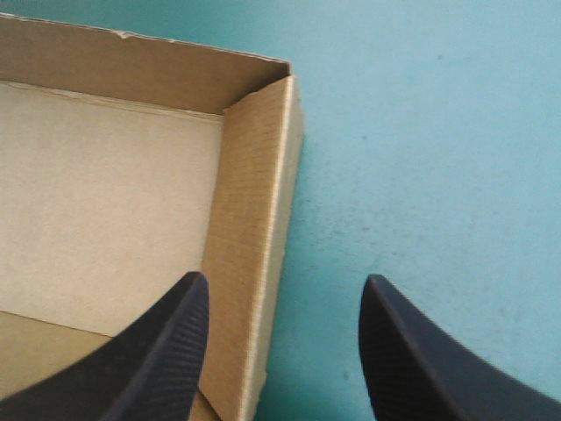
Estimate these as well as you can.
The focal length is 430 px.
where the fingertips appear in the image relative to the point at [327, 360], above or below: above
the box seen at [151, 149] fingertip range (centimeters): 25
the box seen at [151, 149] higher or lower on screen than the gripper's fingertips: higher
